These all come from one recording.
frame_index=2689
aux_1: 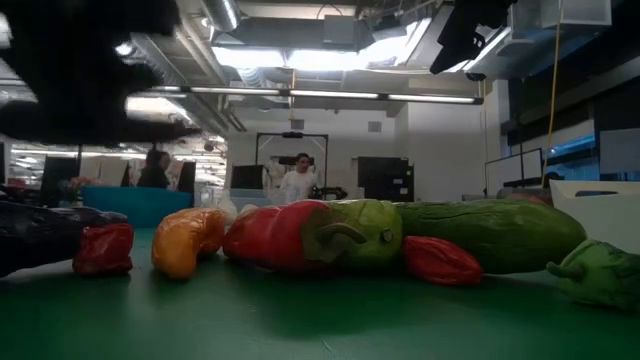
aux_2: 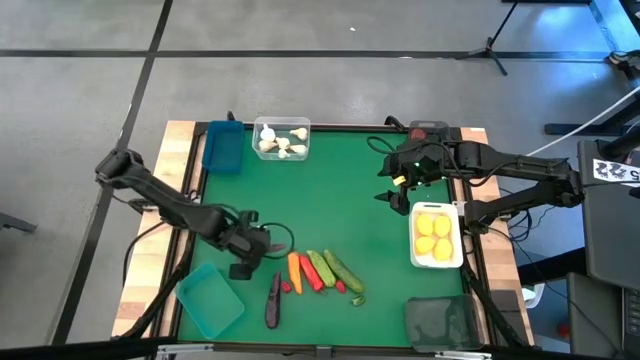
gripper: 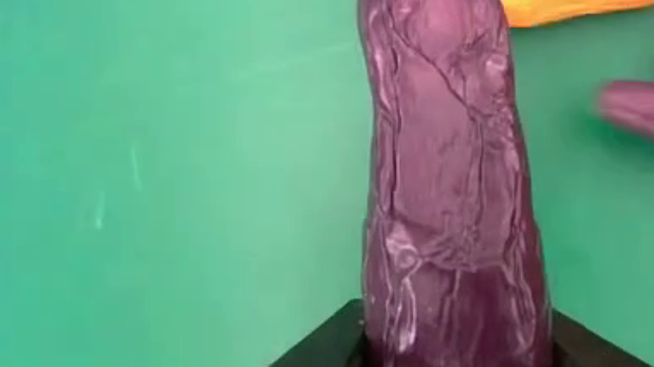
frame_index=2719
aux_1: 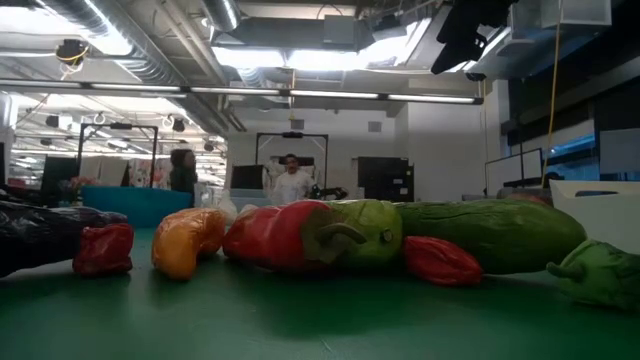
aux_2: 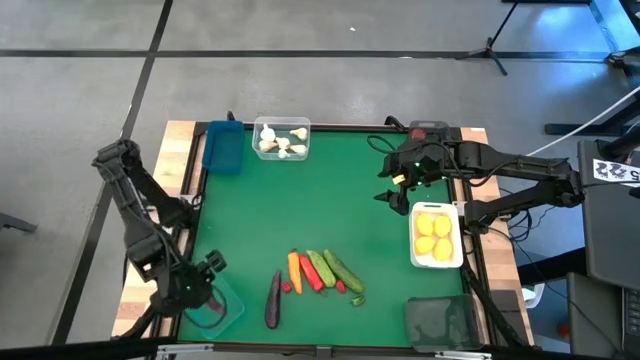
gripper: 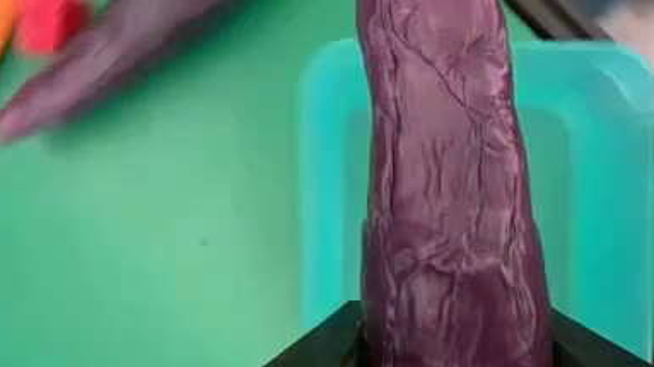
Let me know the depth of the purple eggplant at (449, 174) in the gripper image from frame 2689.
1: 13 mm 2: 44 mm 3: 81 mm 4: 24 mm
3
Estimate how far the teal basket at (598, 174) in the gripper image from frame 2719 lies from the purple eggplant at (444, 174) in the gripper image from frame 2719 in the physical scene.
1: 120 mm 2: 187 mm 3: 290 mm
2
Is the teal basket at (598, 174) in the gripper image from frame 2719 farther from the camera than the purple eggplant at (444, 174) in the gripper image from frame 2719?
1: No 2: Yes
2
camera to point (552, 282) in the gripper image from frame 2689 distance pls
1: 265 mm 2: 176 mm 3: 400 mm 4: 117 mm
2
